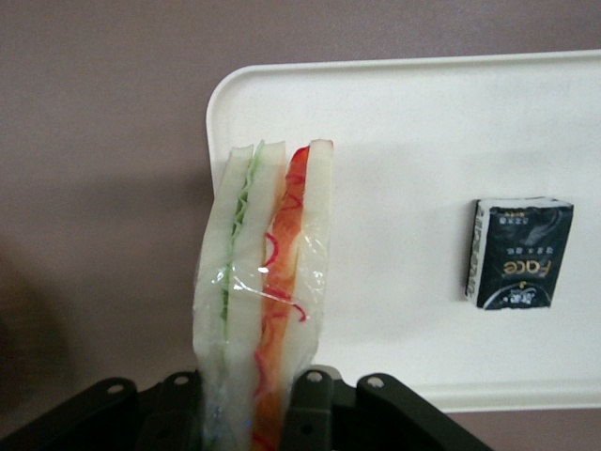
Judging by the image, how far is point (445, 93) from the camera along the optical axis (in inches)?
9.48

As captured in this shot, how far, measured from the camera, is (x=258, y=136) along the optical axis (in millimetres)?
250

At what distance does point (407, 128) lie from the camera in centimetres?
24.7

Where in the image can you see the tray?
(403, 123)

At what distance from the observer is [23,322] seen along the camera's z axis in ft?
0.966

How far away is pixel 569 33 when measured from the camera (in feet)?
0.755

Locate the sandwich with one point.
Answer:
(266, 290)

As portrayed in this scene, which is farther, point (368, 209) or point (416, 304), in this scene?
point (416, 304)

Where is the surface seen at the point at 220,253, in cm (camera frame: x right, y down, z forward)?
(-3.0, 0.8, 13.0)

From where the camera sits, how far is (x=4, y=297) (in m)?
0.288

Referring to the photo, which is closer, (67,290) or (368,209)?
(368,209)

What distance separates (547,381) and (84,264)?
0.390 meters

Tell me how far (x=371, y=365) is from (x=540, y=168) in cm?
19.7

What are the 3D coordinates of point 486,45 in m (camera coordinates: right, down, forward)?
(0.118, -0.119, 0.233)

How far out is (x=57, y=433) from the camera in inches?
3.40

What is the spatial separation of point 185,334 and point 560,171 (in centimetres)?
30.9

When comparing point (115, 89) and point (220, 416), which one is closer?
point (220, 416)

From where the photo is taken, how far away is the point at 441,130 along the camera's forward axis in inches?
9.75
